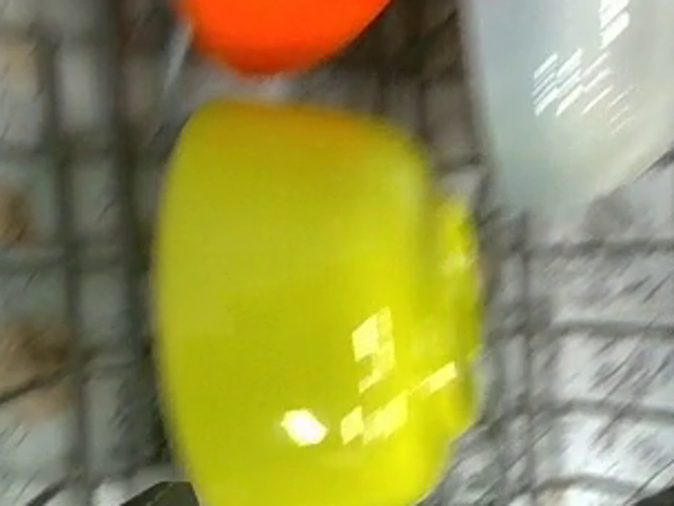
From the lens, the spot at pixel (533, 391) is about 35 centimetres away.
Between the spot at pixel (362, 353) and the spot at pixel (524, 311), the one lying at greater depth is the spot at pixel (524, 311).
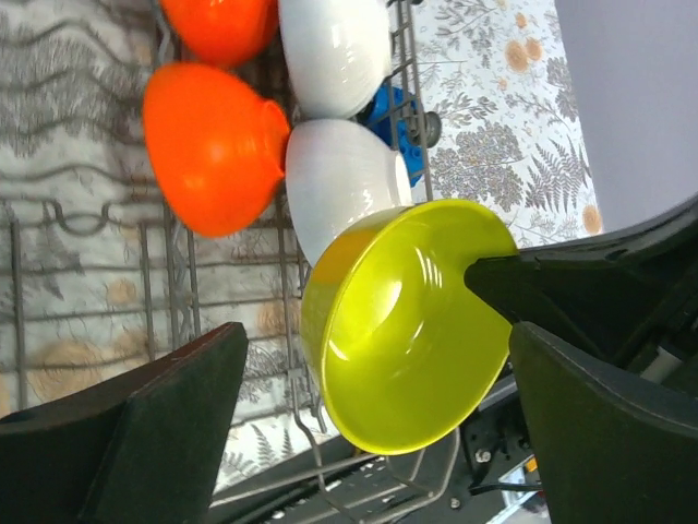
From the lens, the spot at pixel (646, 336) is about 16 centimetres away.
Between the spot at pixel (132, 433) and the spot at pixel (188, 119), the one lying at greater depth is the spot at pixel (188, 119).
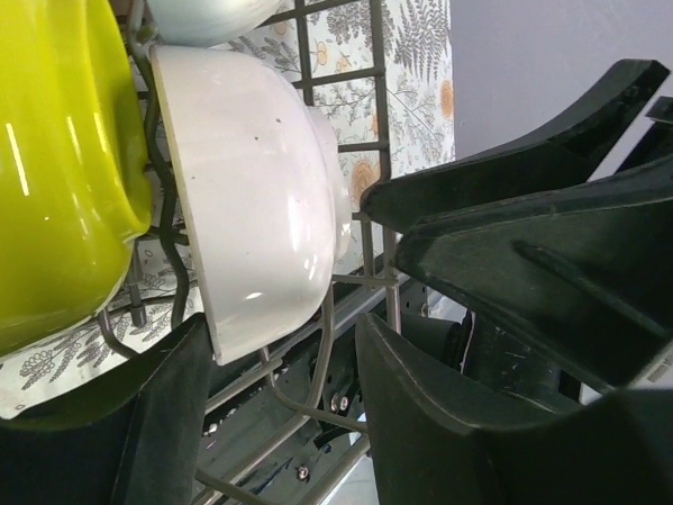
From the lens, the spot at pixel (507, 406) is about 8 centimetres away.
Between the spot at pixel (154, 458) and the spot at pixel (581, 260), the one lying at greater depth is the spot at pixel (581, 260).
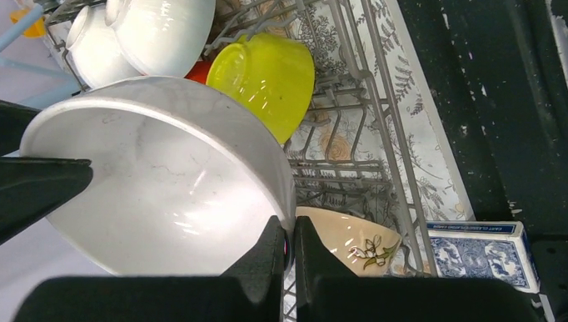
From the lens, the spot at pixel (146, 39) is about 32 centimetres away.
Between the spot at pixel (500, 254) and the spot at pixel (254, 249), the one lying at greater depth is the spot at pixel (500, 254).
